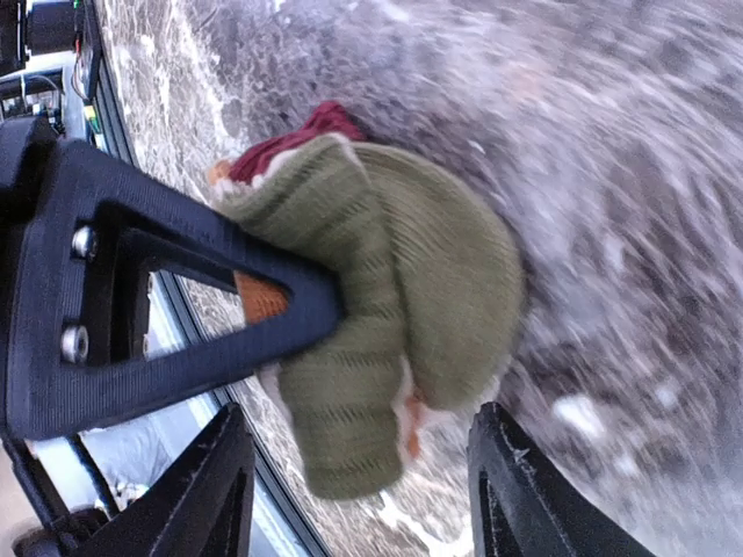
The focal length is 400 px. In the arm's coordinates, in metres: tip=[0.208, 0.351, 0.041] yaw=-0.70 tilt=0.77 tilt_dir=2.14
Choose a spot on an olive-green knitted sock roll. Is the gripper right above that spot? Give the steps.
Olive-green knitted sock roll: pixel (395, 290)
Going straight down, the gripper lands at: (365, 421)
Offset right in the image ~ -0.007 m (as if seen from straight overhead; perspective puts the point's pixel right of the landing spot)
Offset up in the image ~ 0.023 m
Image right, in the arm's axes = (cos(yaw), sin(yaw)) = (cos(-0.70), sin(-0.70)) = (0.765, -0.644)
Image up, in the arm's axes = (-sin(yaw), cos(yaw)) = (0.644, 0.765)
Move = offset right * image right + offset up * image up = -0.007 * (0.765, -0.644) + 0.023 * (0.644, 0.765) = (0.009, 0.022) m
Target = tip + move = (0.208, 0.351) + (0.009, 0.022) = (0.217, 0.373) m
Length of the move = sqrt(0.009**2 + 0.022**2) = 0.024 m
Lined up (within 0.02 m)? 0.024 >= 0.02, so no
